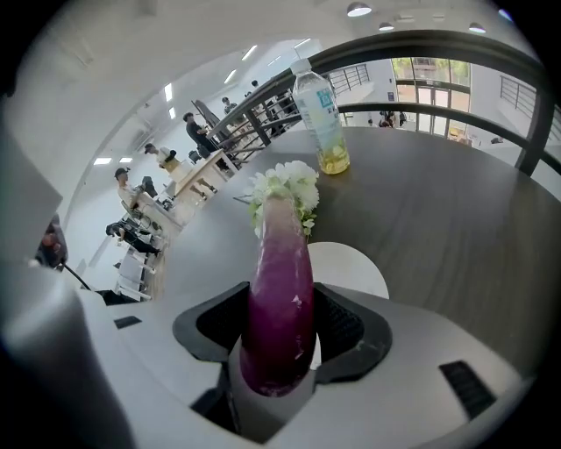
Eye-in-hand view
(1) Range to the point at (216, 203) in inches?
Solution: Roughly 18.4 in from the viewpoint.
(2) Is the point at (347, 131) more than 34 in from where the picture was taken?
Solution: nope
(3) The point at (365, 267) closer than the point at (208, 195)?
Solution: yep
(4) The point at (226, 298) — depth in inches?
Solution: Close to 2.9 in.
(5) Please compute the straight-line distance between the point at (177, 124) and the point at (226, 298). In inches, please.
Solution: Estimated: 287.2 in.
